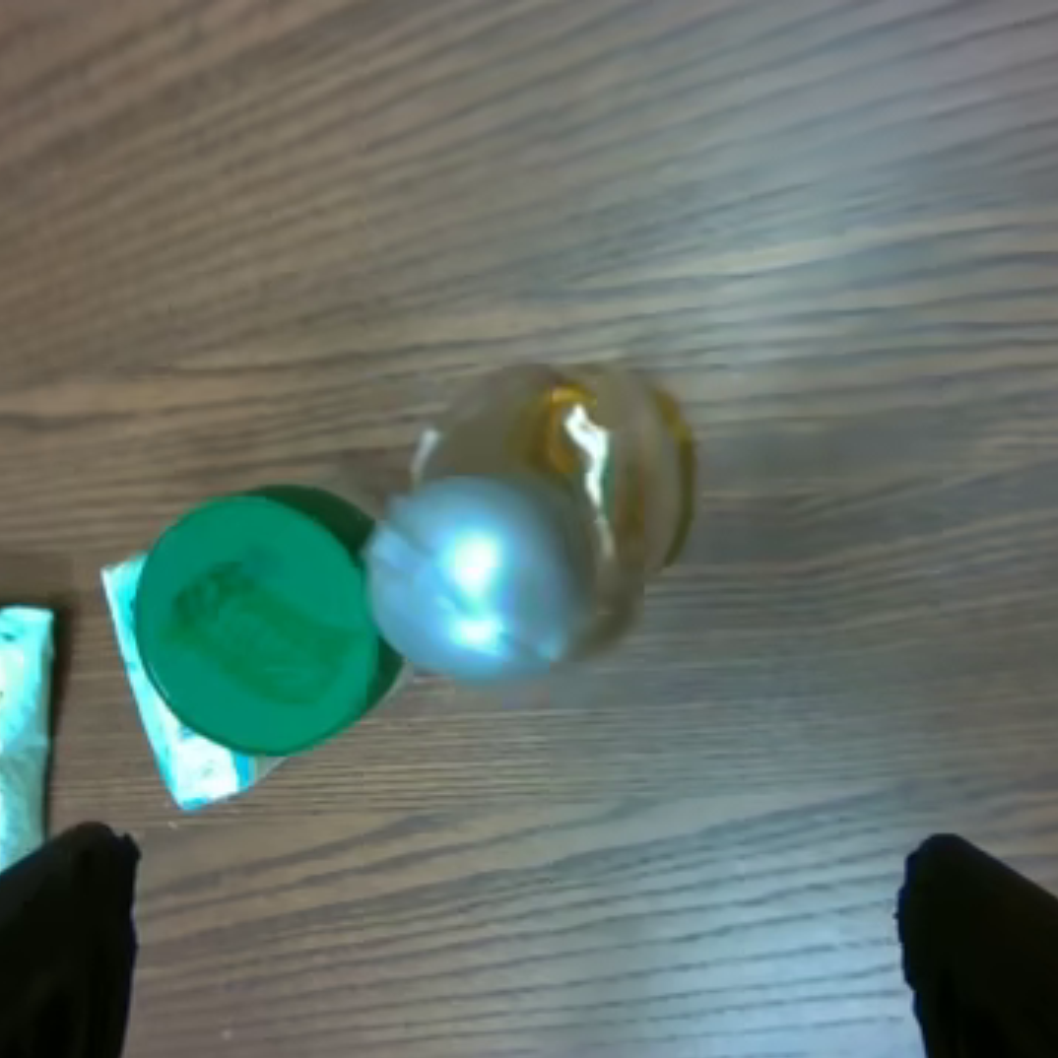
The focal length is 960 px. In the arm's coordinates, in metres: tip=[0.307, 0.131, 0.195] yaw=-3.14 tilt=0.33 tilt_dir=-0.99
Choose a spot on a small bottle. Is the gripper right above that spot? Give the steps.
Small bottle: at (527, 548)
Going straight down, the gripper lands at: (668, 547)
Offset right in the image ≈ -0.010 m
Offset up in the image ≈ 0.025 m
Image right, in the arm's axes = (cos(yaw), sin(yaw)) = (cos(-3.14), sin(-3.14)) = (-1.000, -0.002)
Image up, in the arm's axes = (-sin(yaw), cos(yaw)) = (0.002, -1.000)
Move = offset right · image right + offset up · image up = -0.010 · (-1.000, -0.002) + 0.025 · (0.002, -1.000) = (0.010, -0.025) m
Goal = tip + move = (0.307, 0.131) + (0.010, -0.025) = (0.317, 0.106) m
Length of the move = √(0.010² + (-0.025)²) = 0.027 m
Lined up (within 0.02 m)? 0.027 ≥ 0.02, so no
